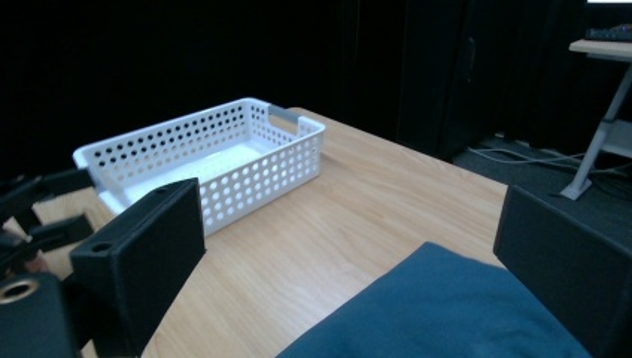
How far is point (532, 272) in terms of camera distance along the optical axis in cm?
8.0

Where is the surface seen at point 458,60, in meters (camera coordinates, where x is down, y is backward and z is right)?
(-0.549, -1.497, 0.663)

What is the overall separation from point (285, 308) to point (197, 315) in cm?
8.5

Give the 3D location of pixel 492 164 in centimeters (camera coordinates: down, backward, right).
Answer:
(-8.1, -189.3, 104.0)

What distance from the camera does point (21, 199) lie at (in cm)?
31.3

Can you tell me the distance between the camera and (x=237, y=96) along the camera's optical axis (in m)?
1.405

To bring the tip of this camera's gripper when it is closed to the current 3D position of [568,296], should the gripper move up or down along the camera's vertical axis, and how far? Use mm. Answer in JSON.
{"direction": "down", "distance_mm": 19}

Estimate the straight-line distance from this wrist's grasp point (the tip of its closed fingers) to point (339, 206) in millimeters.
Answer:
344

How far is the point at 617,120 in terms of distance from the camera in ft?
4.823

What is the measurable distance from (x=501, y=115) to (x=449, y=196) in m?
1.961

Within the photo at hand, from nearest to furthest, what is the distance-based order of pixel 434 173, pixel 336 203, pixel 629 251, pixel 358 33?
pixel 629 251 → pixel 336 203 → pixel 434 173 → pixel 358 33

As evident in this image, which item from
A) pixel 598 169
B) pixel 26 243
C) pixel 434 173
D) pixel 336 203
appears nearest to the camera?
pixel 26 243

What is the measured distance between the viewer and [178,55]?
1178mm

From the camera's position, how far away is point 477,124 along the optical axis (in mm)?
1947

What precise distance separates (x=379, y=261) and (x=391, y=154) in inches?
10.44

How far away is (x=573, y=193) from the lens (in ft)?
5.188

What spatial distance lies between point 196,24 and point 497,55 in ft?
5.066

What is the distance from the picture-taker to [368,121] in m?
1.764

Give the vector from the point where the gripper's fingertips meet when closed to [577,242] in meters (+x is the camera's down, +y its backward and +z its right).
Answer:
(0.007, 0.045, 0.046)

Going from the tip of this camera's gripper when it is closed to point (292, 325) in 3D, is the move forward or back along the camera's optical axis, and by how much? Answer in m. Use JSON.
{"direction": "forward", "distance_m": 0.187}

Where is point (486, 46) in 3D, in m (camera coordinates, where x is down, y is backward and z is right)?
(-0.665, -1.626, 0.865)

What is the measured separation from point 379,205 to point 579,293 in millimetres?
387

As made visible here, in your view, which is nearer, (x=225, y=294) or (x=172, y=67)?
(x=225, y=294)

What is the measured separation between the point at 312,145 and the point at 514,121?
2028mm

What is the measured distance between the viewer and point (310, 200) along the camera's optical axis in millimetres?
466

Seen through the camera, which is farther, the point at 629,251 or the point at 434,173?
the point at 434,173
